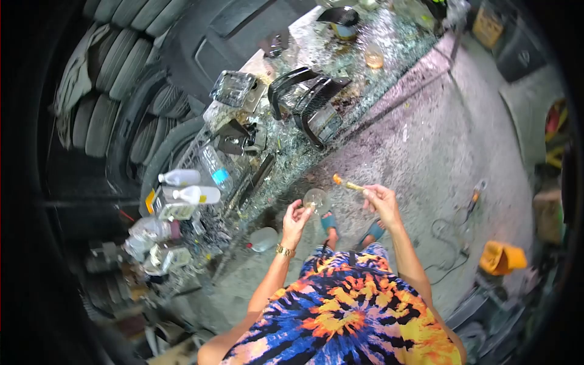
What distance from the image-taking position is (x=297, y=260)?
4.967 ft

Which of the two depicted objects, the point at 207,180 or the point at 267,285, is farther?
the point at 207,180

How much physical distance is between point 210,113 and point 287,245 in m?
0.83

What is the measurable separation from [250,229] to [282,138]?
107.0 cm

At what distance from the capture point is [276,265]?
1.483ft

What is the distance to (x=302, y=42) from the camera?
2.396ft

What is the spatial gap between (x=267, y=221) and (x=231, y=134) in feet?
3.12

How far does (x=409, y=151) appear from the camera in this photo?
1145 millimetres

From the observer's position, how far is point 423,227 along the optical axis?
3.452 feet

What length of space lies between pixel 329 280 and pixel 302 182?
106.4 cm

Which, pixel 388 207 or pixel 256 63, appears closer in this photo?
pixel 388 207

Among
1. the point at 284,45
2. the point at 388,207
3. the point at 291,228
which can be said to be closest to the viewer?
the point at 388,207

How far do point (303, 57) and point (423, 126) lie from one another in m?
1.00

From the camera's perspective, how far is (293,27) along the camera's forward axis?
733 mm

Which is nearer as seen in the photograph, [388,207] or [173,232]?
[388,207]

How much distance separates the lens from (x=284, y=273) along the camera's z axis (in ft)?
1.48

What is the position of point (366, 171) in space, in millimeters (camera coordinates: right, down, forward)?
(542, -60, 1271)

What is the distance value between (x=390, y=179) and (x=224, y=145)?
3.592 feet

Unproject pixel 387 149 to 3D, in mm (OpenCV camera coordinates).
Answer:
(697, -219, 1213)

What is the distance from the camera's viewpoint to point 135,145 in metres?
1.27

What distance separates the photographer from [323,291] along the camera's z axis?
0.35m

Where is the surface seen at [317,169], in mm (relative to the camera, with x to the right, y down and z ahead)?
(201, -83, 1436)

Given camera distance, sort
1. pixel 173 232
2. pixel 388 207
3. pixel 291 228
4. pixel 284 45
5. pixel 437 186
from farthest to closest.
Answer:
pixel 437 186 > pixel 173 232 > pixel 284 45 > pixel 291 228 > pixel 388 207
